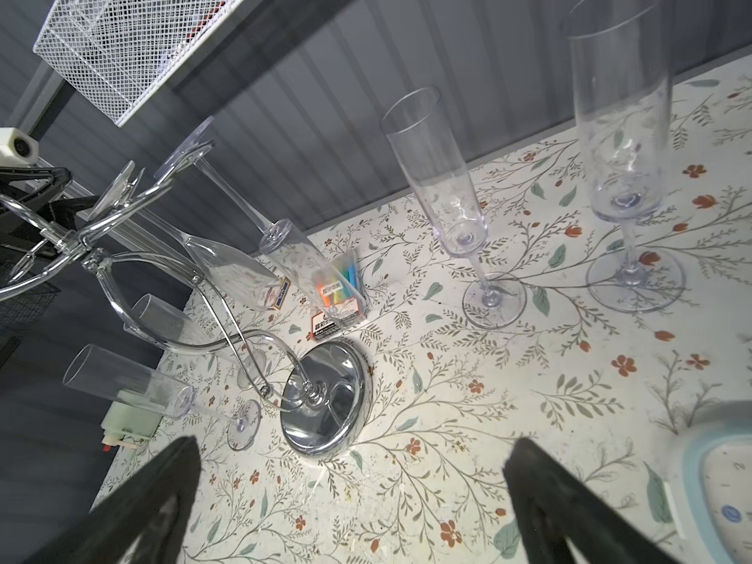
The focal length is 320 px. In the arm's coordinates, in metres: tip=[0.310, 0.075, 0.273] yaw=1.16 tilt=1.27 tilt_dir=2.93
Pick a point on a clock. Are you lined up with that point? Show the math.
Clock: at (728, 515)
Where the gripper would land if lowered vertically: (522, 537)
Error right in the image ≈ 0.123 m
Error up in the image ≈ 0.000 m
Image right, in the arm's axes = (cos(yaw), sin(yaw)) = (cos(1.16), sin(1.16)) = (0.399, 0.917)
Image up, in the arm's axes = (-sin(yaw), cos(yaw)) = (-0.917, 0.399)
Move = error right * image right + error up * image up = 0.123 * (0.399, 0.917) + 0.000 * (-0.917, 0.399) = (0.049, 0.113) m
New position = tip + move = (0.310, 0.075) + (0.049, 0.113) = (0.359, 0.188) m
Distance to move = sqrt(0.049^2 + 0.113^2) = 0.123 m
Lined up (within 0.02 m)? 0.123 >= 0.02, so no
